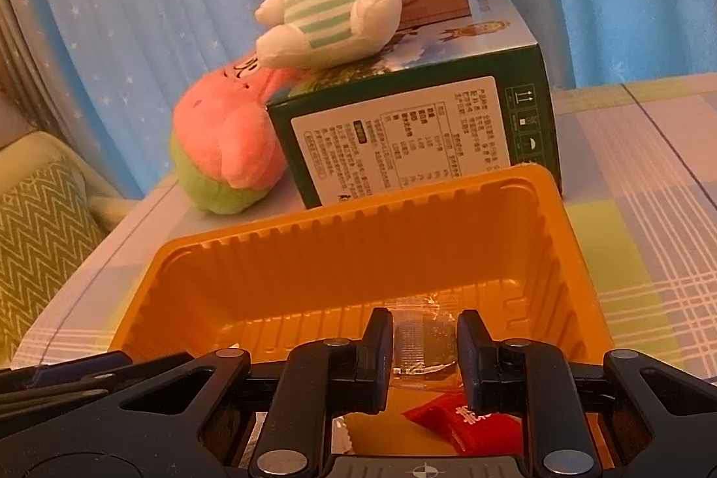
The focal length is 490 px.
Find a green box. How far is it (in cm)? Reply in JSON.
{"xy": [456, 98], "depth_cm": 33.0}
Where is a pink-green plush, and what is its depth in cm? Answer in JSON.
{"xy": [228, 157], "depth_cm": 40.4}
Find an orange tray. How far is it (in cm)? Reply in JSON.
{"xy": [489, 243], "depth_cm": 29.3}
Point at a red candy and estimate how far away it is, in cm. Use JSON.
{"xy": [475, 434], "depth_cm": 19.5}
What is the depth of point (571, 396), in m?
0.07
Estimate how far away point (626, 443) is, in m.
0.07
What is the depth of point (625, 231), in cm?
32.3
